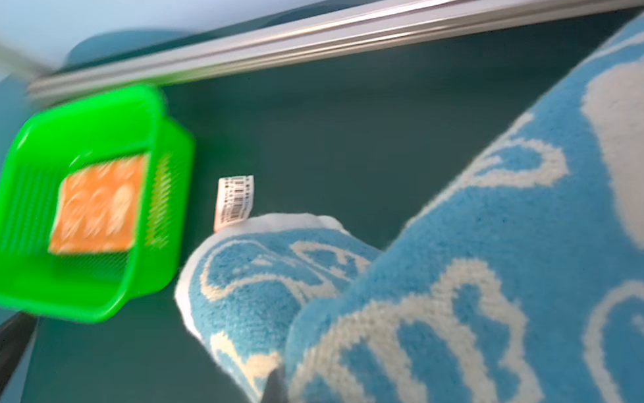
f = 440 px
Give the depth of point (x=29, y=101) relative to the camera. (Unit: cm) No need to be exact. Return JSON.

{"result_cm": 72}

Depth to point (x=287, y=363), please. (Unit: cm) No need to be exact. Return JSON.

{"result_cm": 9}

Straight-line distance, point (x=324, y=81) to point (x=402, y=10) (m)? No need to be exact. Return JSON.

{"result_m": 0.14}

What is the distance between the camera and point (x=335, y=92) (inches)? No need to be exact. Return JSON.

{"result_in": 20}

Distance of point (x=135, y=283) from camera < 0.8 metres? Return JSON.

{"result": true}

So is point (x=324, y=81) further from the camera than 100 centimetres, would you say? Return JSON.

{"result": false}

